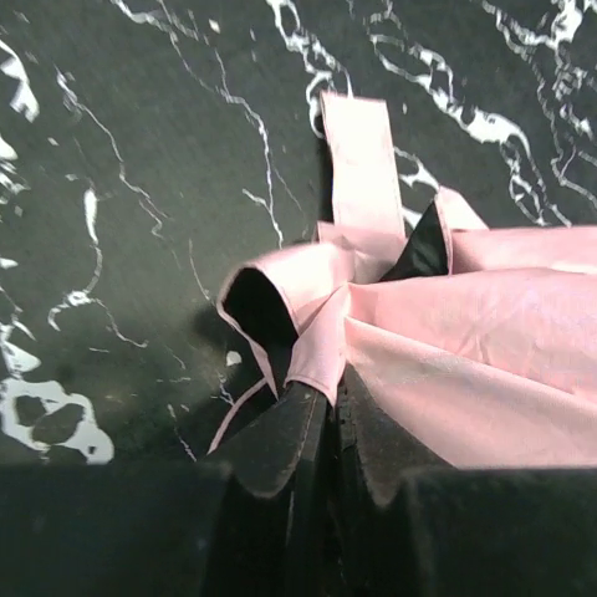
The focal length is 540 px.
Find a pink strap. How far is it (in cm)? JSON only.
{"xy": [368, 205], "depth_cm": 22.2}
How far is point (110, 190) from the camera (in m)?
0.195
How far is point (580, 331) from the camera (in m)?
0.165
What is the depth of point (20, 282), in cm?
18.2
